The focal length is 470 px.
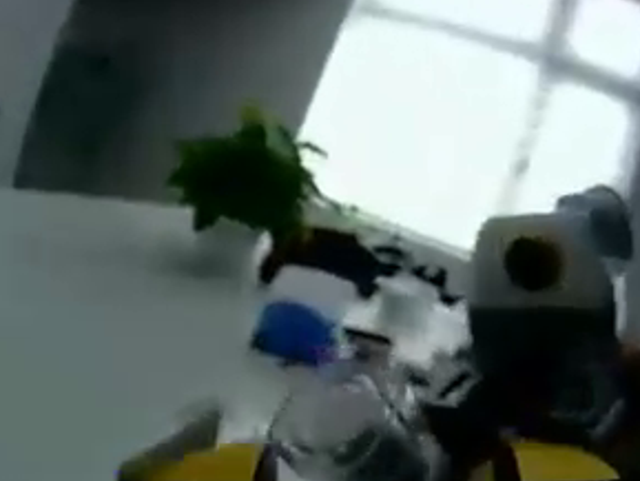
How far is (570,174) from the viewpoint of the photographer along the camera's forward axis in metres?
2.01

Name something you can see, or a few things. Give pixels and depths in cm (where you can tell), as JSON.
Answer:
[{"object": "clear bottle", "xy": [359, 448]}, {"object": "potted plant", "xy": [238, 176], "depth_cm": 99.0}]

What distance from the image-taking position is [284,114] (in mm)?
2472

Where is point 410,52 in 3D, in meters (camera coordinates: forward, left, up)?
(2.270, -0.453, 0.977)

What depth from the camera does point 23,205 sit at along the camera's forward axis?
0.96 m

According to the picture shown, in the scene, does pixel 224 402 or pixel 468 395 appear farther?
pixel 224 402

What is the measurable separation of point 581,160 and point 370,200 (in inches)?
42.06

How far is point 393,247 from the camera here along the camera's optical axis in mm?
1627

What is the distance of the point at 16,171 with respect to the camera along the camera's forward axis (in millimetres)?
2522

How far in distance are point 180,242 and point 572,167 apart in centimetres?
180.5

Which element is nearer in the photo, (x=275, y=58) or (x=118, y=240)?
(x=118, y=240)

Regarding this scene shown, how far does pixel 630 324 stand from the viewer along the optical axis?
1899mm

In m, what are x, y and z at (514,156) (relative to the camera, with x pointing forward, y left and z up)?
(2.105, -0.932, 0.410)

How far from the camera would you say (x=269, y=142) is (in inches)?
41.16

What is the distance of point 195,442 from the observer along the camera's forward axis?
14.6 cm

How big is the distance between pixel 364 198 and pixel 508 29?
1160 mm

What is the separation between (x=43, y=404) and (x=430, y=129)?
2.15 metres
